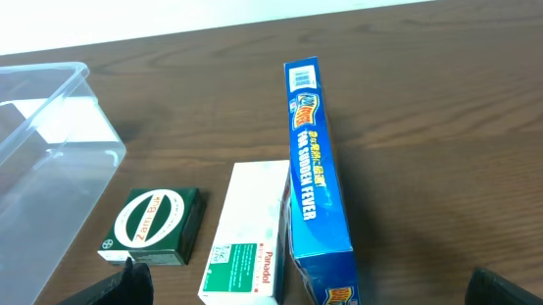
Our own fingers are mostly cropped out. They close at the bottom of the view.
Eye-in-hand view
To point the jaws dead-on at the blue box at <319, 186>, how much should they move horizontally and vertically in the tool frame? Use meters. right by 0.004 metres; up by 0.004 metres
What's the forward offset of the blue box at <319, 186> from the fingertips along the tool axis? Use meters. 0.061 metres
